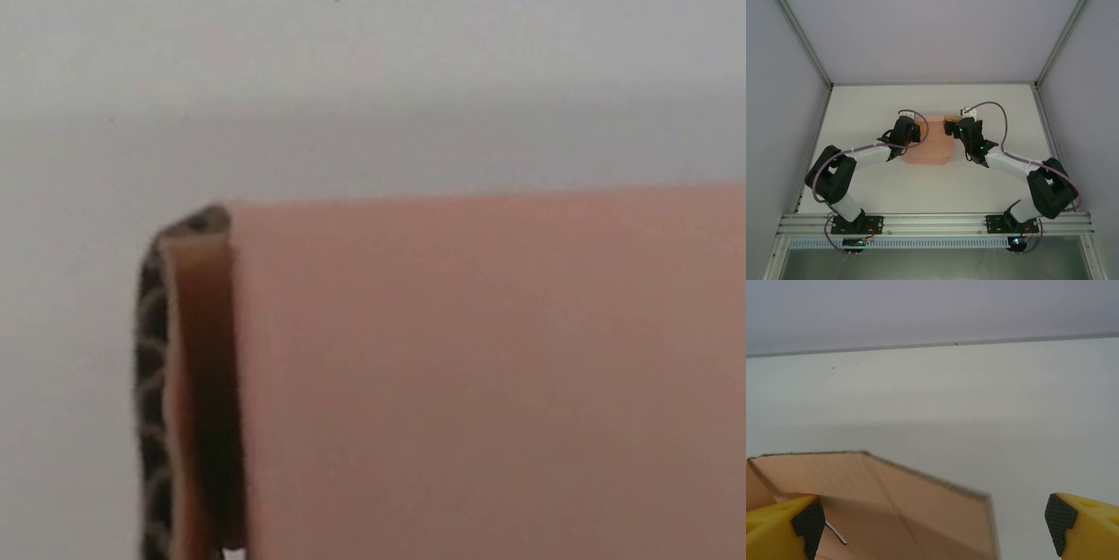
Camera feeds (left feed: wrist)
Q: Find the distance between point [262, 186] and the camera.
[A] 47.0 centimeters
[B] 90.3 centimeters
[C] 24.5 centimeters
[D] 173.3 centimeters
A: [C]
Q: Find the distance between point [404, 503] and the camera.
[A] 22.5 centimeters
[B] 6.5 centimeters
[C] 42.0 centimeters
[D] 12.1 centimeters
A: [B]
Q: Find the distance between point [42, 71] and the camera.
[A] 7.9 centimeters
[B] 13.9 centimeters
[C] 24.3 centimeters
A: [C]
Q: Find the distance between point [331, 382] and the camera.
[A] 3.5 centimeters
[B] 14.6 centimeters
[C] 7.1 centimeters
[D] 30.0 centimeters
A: [C]
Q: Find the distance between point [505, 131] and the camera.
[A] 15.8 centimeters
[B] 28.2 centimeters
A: [B]
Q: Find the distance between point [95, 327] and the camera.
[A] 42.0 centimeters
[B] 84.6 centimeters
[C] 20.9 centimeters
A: [C]
